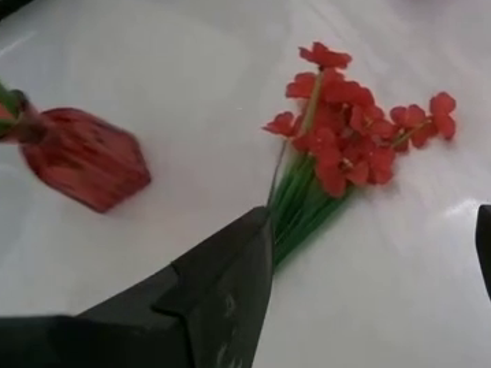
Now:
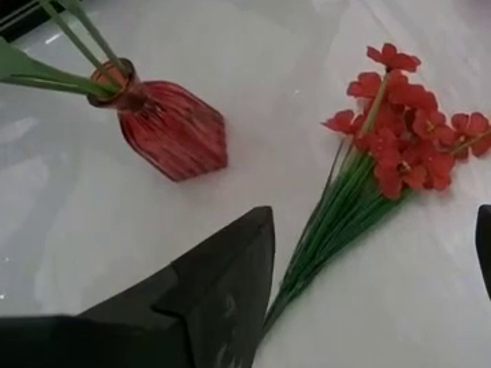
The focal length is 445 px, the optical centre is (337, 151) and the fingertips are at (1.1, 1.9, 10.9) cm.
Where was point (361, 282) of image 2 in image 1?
[320, 284]
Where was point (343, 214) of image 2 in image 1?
[291, 216]
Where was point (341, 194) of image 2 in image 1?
[286, 197]
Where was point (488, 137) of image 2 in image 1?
[426, 127]
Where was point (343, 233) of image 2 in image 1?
[292, 235]
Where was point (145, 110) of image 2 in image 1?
[49, 140]
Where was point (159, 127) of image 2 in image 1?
[68, 156]
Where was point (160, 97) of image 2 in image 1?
[62, 125]
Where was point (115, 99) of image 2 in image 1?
[10, 132]
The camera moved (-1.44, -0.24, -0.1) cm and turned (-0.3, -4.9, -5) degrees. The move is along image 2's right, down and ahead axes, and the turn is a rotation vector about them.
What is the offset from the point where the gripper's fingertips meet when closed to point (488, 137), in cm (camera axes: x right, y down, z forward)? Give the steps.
Match in image 1: (426, 127)
Lens distortion: small
Without the rotation = (426, 127) rotated by (0.3, 4.9, 5) degrees = (468, 134)
Parallax in x = 468 − 488 = -20 px
Pixels from centre = 468 − 337 = 131 px
Depth = (focal length × move right − pixels from centre × move ahead) / parallax = (445 × (-1.44) − 131 × (-0.1)) / (-20) = (-640.8 − (-13.1)) / (-20) = -627.7 / (-20) = 31.4 cm
Right of the camera = (x − centre x) × depth / focal length = (488 − 337) × 31.4 / 445 = 10.7 cm
Down from the camera = (y − centre y) × depth / focal length = (137 − 151) × 31.4 / 445 = -1.0 cm
Offset = (right, down, depth) − fingertips = (10.7, -1.0, 31.4) − (1.1, 1.9, 10.9) = (9.6, -2.9, 20.5) cm
Is that point where the fingertips would close? no
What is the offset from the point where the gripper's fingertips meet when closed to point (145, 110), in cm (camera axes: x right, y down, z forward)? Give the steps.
Match in image 1: (49, 140)
Lens distortion: too large to triangulate
Estimated depth ≈ 31.4 cm
Right of the camera ≈ -13.7 cm
Down from the camera ≈ -2.9 cm
Offset = (right, down, depth) − fingertips = (-13.7, -2.9, 31.4) − (1.1, 1.9, 10.9) = (-14.8, -4.8, 20.5) cm
Is that point where the fingertips would close? no
